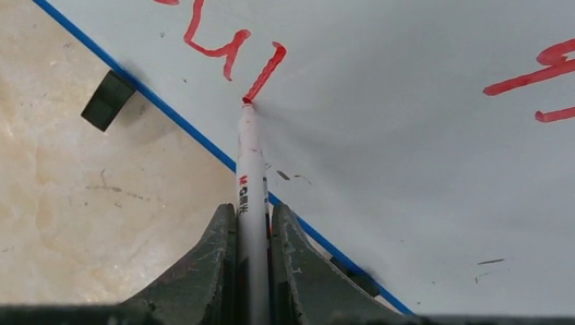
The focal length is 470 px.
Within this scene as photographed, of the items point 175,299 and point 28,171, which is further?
point 28,171

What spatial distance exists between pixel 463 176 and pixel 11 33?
0.694 feet

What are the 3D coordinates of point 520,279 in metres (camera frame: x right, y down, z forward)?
(0.089, 0.045, 0.184)

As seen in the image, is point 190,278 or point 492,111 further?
point 492,111

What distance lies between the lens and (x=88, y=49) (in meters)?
0.226

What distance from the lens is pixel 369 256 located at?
0.723ft

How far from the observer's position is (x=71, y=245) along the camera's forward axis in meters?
0.239

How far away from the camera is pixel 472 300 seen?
20.8cm

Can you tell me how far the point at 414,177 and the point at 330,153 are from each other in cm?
3.2

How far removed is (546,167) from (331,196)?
0.275 ft

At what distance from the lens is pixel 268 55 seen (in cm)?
16.1

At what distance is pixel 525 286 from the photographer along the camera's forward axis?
18.6 centimetres

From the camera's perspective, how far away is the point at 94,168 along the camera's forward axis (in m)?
0.235

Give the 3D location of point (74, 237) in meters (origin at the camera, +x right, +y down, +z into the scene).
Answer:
(-0.109, 0.038, 0.239)

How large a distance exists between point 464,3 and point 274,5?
0.056 m

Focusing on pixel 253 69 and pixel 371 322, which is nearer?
pixel 371 322

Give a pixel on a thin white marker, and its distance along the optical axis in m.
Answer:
(250,179), 0.150 m

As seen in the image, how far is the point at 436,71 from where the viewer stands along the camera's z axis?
0.138 meters
